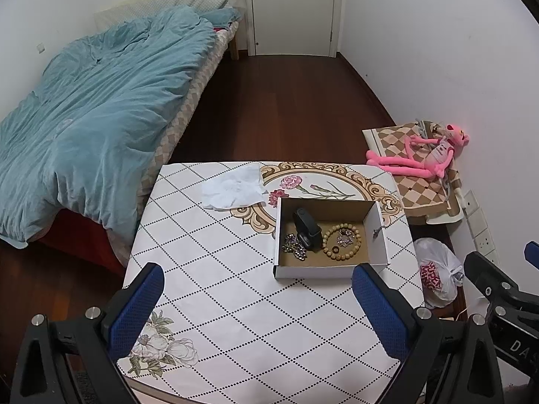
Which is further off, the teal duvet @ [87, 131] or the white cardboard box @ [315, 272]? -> the teal duvet
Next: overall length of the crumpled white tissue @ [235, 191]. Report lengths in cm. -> 13.1 centimeters
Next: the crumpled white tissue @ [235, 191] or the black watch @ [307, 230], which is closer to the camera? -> the black watch
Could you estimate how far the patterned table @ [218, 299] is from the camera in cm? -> 34.8 centimeters
